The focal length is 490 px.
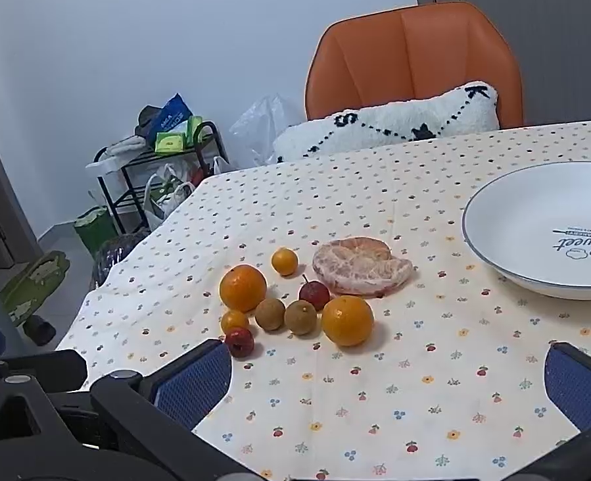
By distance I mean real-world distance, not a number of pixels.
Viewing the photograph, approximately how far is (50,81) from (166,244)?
7.494 feet

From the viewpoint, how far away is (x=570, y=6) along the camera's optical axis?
5.165 ft

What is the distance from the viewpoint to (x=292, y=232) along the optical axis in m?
0.547

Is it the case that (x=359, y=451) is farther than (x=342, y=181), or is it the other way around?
(x=342, y=181)

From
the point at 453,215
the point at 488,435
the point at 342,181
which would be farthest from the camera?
the point at 342,181

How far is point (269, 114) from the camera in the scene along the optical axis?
191.4cm

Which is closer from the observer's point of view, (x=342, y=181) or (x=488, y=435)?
(x=488, y=435)

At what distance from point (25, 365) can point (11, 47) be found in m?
2.846

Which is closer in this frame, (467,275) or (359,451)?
(359,451)

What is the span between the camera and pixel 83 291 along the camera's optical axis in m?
2.206

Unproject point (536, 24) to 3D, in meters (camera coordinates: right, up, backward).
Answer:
(0.937, 0.877, -1.656)

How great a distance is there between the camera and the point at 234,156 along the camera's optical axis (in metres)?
2.289

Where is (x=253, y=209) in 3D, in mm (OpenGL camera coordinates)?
(-55, 39, -632)

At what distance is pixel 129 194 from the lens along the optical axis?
2.418 metres

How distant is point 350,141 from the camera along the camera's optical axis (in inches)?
38.05

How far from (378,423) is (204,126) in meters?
2.006

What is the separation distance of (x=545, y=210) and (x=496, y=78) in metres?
0.632

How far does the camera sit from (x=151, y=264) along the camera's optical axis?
57.5 centimetres

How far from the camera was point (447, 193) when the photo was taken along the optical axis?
1.713 ft

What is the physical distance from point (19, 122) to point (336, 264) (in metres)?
2.820

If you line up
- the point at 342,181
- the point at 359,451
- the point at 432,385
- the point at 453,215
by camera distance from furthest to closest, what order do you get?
the point at 342,181
the point at 453,215
the point at 432,385
the point at 359,451

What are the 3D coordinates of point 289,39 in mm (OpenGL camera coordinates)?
(-47, 846, -1970)

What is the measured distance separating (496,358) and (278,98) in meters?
1.770
